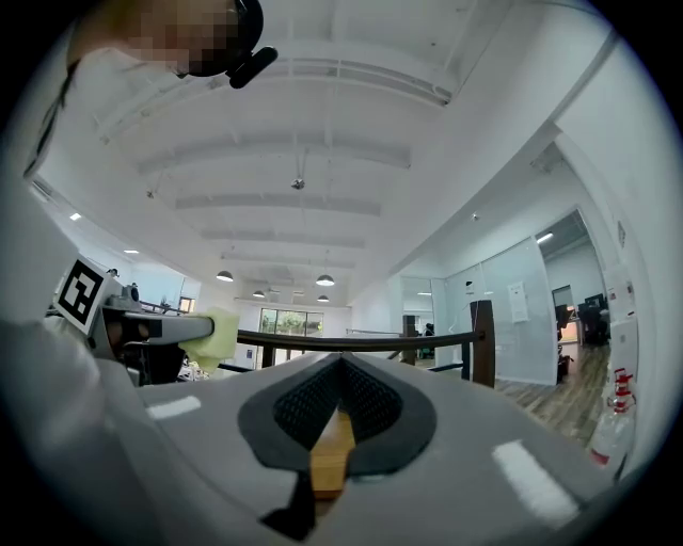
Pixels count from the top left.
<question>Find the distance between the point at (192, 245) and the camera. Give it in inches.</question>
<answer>172.9 inches</answer>
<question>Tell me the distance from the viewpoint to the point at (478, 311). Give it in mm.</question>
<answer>1148 millimetres</answer>
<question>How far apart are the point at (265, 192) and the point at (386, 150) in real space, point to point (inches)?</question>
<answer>105.7 inches</answer>
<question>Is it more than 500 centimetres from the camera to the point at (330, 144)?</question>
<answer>no</answer>
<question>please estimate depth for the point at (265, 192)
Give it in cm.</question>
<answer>326.0 centimetres</answer>
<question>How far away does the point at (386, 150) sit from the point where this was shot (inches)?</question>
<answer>89.1 inches</answer>
